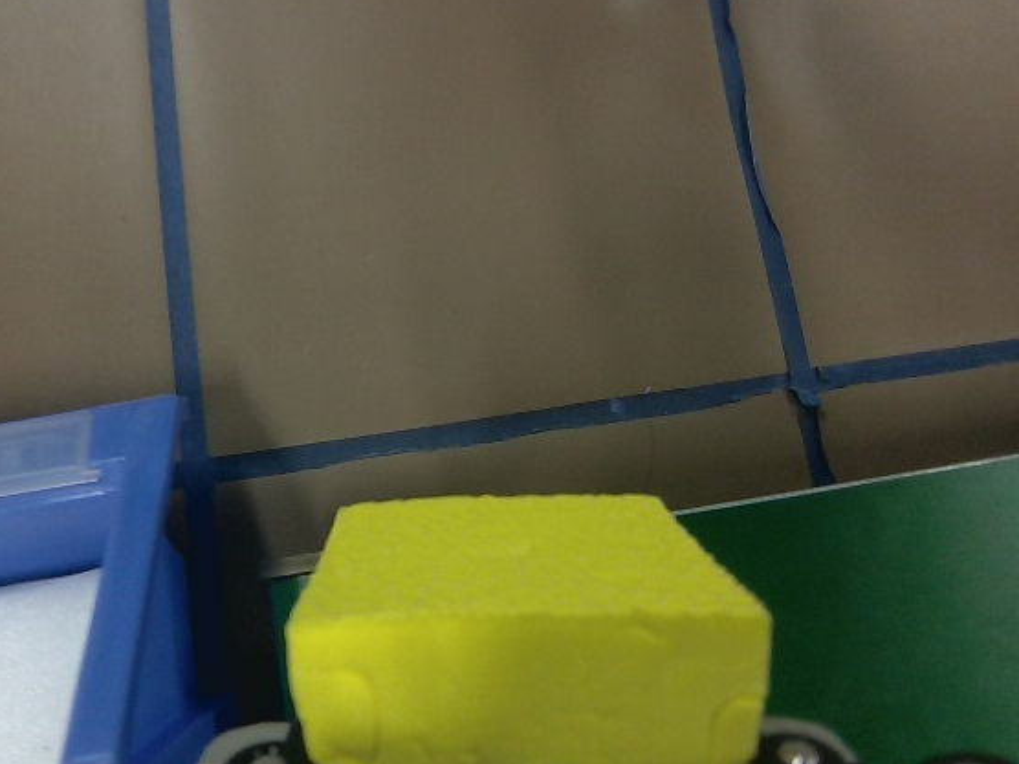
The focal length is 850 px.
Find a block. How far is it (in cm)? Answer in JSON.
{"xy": [545, 653], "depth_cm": 10.5}
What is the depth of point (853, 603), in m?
0.254
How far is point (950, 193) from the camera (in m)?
0.342
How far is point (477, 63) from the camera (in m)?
0.342
